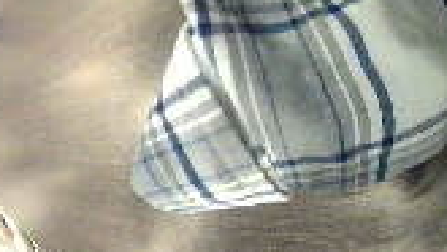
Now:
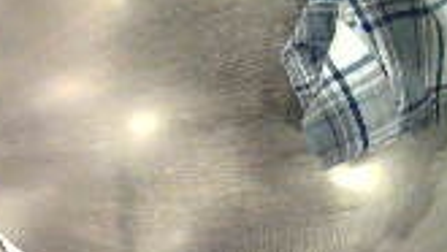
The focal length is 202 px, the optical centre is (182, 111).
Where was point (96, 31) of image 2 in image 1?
[115, 12]
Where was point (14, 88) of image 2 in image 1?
[28, 78]
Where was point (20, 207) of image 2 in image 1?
[39, 199]
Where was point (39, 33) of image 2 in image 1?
[51, 18]
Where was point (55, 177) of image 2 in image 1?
[74, 175]
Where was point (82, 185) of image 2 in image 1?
[103, 187]
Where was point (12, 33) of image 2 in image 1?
[23, 19]
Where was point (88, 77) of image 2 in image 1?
[107, 68]
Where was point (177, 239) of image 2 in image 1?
out of view
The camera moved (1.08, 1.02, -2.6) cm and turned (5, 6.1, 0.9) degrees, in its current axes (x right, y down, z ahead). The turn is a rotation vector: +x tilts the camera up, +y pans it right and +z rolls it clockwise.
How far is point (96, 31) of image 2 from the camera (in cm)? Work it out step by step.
In image 1: (115, 12)
Lens distortion: too large to triangulate
Depth by eye ≈ 14.1 cm
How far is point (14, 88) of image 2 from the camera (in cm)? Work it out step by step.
In image 1: (28, 78)
Lens distortion: too large to triangulate
Depth by eye ≈ 19.5 cm
